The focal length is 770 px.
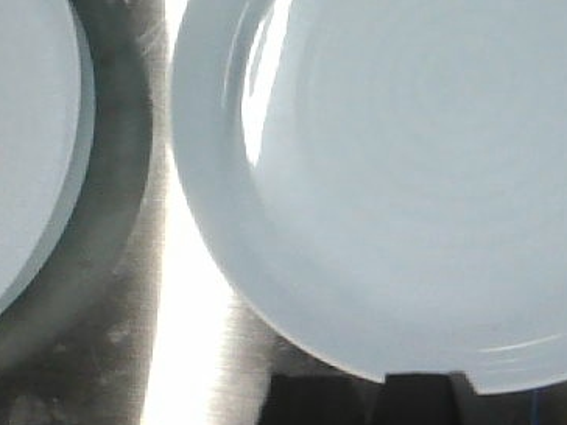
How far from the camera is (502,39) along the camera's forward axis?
228mm

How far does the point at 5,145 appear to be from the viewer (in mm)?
290

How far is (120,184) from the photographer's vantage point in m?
0.28

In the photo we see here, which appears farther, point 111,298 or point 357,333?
point 111,298

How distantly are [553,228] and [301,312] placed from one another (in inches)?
3.00

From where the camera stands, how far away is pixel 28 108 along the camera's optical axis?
28.8cm

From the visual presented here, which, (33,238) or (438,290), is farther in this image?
(33,238)

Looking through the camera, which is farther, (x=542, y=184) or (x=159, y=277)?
(x=159, y=277)

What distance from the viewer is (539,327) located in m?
0.20

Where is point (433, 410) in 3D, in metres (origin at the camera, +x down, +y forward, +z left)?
(0.025, 0.096, -0.019)

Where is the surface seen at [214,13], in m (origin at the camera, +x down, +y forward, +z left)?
(-0.068, 0.266, 0.023)

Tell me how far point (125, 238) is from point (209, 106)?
2.19 inches

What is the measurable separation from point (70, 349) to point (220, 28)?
4.77 inches

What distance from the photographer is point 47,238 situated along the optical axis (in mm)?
267

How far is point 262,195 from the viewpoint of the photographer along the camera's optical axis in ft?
0.81

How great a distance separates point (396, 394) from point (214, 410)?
155 mm

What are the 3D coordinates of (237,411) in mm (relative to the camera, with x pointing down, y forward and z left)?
(62, 242, 14)

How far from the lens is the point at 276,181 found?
0.811ft

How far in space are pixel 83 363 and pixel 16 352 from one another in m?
0.03

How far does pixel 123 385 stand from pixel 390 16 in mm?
149

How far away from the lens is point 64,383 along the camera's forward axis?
0.27 m
